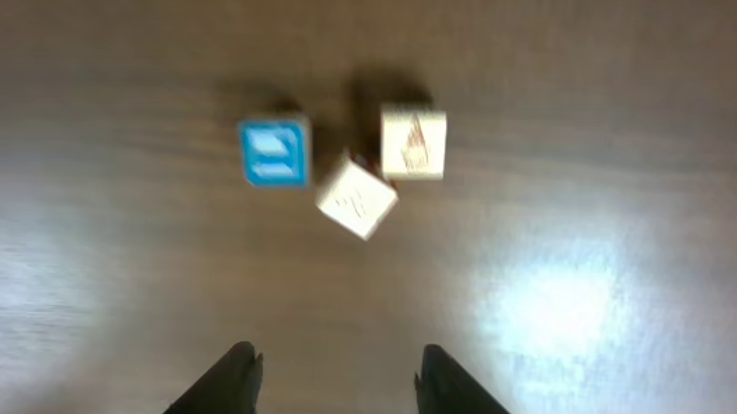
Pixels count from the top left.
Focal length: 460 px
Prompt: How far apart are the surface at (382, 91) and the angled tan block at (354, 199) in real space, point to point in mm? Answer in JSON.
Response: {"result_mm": 62}

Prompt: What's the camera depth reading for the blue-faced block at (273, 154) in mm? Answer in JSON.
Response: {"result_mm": 225}

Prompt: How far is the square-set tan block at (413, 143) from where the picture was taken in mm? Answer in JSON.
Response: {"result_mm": 227}

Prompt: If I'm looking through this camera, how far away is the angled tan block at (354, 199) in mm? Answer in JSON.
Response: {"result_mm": 237}

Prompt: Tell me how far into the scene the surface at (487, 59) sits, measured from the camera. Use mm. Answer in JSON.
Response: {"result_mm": 244}

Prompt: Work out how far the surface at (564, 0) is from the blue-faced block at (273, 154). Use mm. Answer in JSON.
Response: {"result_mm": 166}

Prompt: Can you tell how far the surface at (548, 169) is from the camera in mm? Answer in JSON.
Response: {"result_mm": 266}

